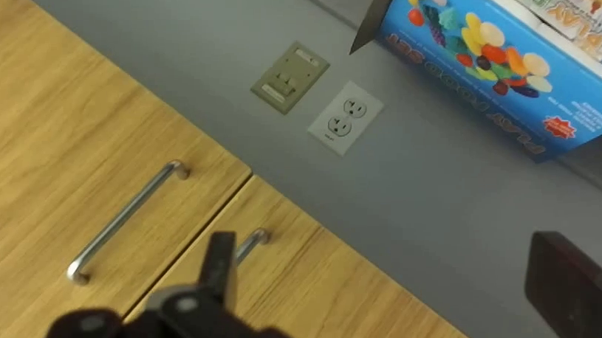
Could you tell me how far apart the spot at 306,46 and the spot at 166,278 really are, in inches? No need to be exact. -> 22
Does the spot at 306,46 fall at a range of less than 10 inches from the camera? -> No.
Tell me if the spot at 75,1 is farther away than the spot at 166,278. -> Yes.
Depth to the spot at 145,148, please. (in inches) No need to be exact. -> 16
